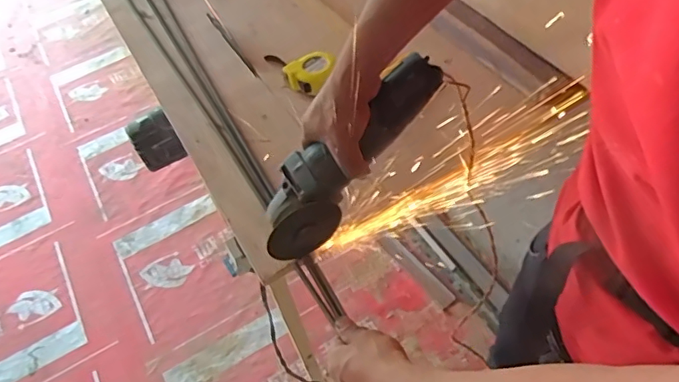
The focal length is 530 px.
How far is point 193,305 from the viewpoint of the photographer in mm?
1542

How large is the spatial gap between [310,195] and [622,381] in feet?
1.17

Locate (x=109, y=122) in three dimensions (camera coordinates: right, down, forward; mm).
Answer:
(-896, -268, 2071)

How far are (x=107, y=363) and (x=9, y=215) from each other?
701mm

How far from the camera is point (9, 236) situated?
173.1 centimetres

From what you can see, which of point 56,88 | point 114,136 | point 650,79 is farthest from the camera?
point 56,88

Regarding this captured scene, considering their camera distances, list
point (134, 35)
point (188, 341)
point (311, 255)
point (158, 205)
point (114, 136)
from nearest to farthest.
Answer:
point (311, 255) → point (134, 35) → point (188, 341) → point (158, 205) → point (114, 136)

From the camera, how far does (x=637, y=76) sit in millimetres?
261

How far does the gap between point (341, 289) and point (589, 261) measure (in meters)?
1.21

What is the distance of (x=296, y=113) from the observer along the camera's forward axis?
31.52 inches

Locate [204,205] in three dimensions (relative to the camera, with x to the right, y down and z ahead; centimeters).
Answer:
(-45.2, 5.0, 177.3)

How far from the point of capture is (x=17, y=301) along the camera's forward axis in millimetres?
1552

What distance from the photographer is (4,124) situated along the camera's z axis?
207.1 cm

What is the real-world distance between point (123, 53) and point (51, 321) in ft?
4.46

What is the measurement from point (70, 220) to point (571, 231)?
5.712 feet

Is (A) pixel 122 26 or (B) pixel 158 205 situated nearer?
(A) pixel 122 26

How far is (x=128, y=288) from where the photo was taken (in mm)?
1589

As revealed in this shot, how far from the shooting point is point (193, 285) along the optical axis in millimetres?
1584

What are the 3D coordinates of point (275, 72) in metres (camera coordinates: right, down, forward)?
(-0.105, -0.192, 0.865)

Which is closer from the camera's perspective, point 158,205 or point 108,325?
point 108,325

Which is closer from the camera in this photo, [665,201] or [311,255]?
[665,201]

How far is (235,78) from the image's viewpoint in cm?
88.4

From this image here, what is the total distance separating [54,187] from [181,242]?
1.818ft
